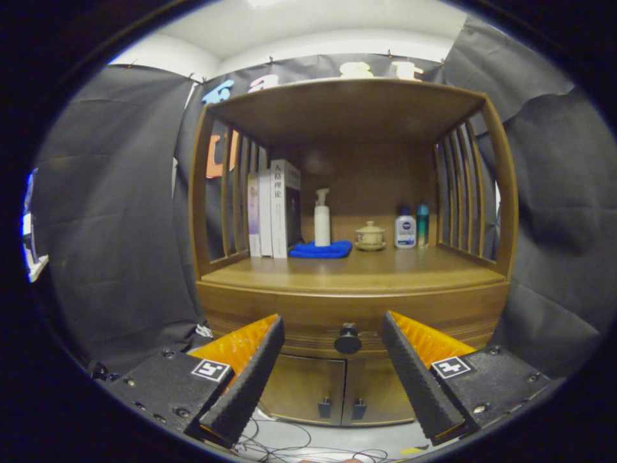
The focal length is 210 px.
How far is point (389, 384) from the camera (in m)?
0.28
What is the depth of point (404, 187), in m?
0.58
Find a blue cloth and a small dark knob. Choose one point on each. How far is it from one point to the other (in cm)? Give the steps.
Blue cloth: pixel (308, 251), depth ≈ 48.9 cm
Small dark knob: pixel (348, 343), depth ≈ 23.4 cm
Offset across the image ≈ 13.9 cm
Depth offset = 48.9 - 23.4 = 25.5 cm
Straight-line distance = sqrt(offset across the image^2 + depth offset^2) = sqrt(13.9^2 + 25.5^2) = 29.0 cm
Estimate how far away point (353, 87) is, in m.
0.28
